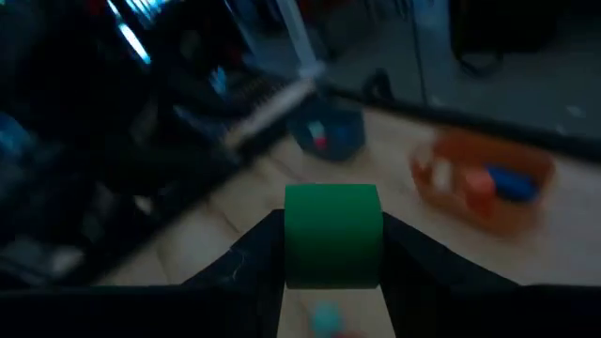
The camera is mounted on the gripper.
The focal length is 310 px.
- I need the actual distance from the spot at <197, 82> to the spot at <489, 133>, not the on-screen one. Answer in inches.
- 18.2 inches.
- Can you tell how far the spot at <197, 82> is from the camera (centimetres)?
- 20.2 centimetres.
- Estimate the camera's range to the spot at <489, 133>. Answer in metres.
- 0.485 metres.
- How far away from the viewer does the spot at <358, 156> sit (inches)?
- 22.6 inches.
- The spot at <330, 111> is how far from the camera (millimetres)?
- 640 millimetres.
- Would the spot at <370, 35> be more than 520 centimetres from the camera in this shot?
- No.
